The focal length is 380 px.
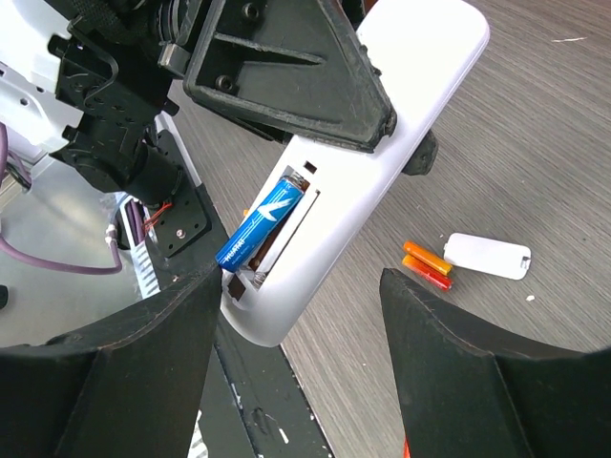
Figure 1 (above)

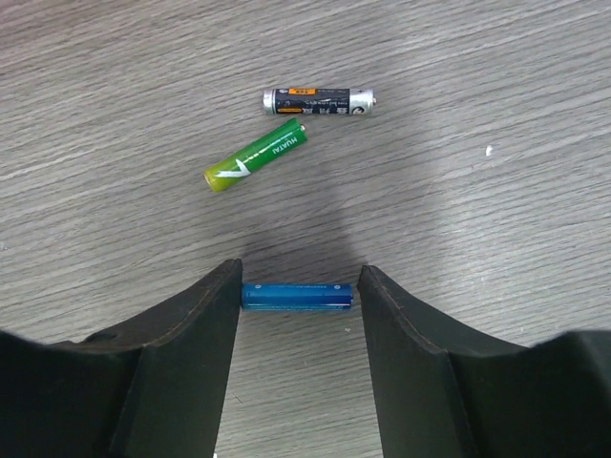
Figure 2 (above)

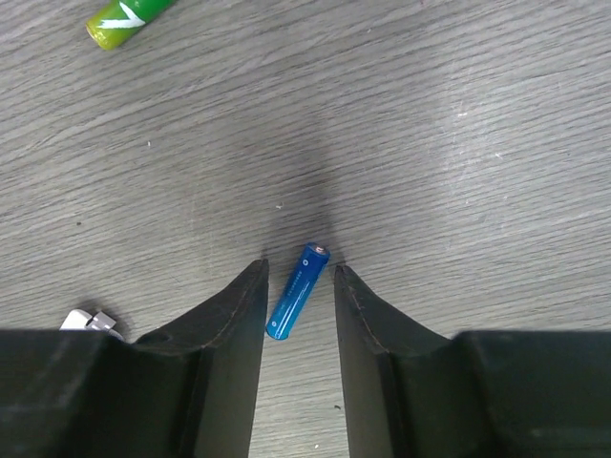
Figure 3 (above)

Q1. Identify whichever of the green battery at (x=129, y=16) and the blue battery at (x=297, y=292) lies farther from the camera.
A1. the blue battery

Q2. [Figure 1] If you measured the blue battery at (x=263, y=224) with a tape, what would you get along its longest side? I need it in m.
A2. 0.045 m

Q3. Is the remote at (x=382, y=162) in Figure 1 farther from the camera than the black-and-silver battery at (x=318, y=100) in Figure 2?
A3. no

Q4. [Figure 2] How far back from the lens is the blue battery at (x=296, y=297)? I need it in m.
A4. 0.143 m

